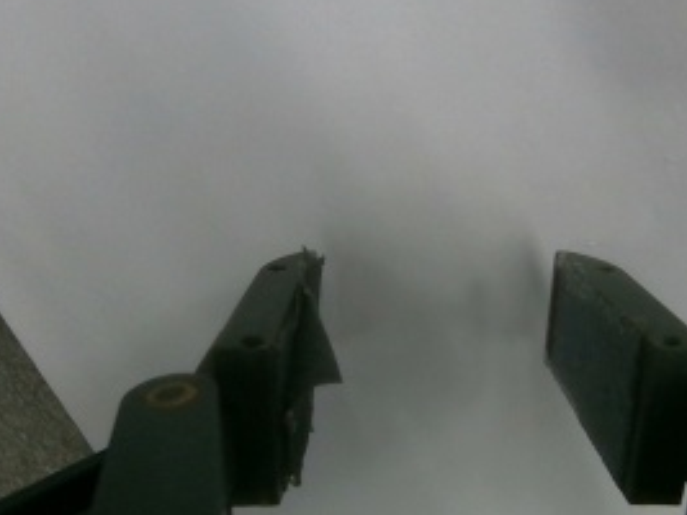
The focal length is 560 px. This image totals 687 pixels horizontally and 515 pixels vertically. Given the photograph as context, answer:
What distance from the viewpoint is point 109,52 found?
0.11 m

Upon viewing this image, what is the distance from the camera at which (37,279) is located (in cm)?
12.9

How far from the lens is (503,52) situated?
0.363ft

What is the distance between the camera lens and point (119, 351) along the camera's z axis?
0.13m

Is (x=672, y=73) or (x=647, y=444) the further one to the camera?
(x=672, y=73)

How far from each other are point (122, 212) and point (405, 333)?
67mm

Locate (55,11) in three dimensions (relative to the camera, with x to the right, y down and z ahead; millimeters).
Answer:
(-56, -48, 112)

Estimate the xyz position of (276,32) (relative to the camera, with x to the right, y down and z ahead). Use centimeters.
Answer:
(-1.3, -4.4, 11.0)

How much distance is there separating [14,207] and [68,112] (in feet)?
0.08

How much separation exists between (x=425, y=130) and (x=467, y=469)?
0.281 feet

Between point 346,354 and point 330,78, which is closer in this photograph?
point 330,78

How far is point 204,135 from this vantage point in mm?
116

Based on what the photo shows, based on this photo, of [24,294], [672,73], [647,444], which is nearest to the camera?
[647,444]

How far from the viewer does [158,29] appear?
110 mm

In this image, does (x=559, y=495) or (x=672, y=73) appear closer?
(x=672, y=73)

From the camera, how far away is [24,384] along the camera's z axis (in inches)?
32.53

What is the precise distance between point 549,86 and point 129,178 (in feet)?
0.29

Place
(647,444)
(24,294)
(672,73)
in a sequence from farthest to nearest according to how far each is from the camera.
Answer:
(24,294)
(672,73)
(647,444)

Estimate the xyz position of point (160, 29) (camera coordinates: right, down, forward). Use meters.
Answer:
(-0.035, -0.044, 0.110)

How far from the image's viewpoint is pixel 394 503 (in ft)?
0.47

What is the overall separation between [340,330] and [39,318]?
0.07 m

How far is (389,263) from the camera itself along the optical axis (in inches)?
4.92
